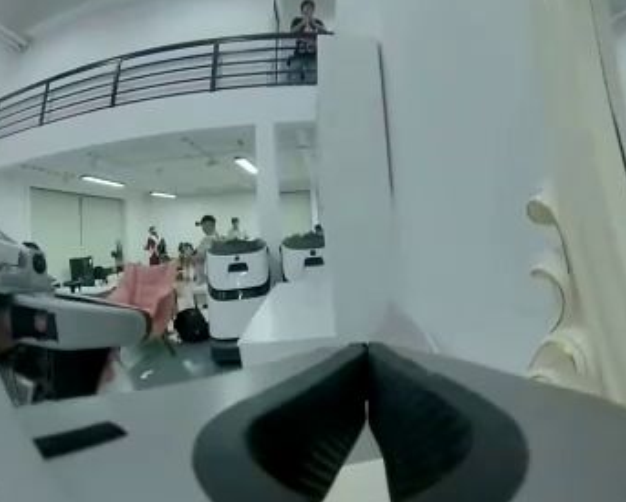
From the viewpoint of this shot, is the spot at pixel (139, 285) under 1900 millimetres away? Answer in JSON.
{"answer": false}
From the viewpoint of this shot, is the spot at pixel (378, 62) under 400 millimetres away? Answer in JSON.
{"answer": false}
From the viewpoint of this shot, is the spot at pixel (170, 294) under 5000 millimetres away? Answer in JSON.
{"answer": true}
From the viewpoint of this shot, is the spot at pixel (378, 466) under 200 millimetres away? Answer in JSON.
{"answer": false}
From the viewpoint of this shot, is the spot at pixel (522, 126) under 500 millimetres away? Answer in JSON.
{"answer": true}
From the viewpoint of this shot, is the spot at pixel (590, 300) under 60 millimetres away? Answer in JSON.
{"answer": false}
